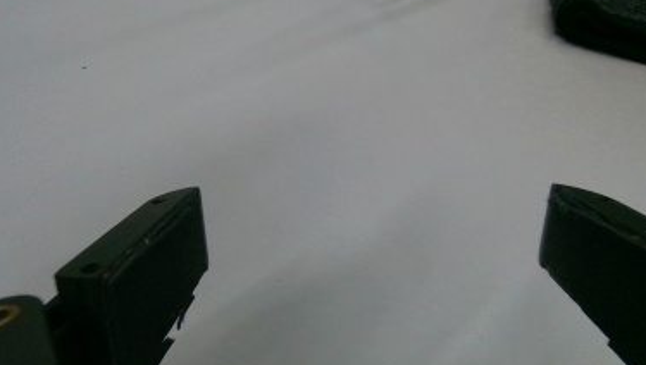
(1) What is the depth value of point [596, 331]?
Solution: about 5.1 in
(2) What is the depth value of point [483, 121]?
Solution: about 7.4 in
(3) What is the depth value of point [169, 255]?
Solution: about 3.0 in
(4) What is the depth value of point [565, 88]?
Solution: about 8.1 in
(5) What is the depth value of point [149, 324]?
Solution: about 2.7 in
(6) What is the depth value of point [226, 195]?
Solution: about 6.1 in
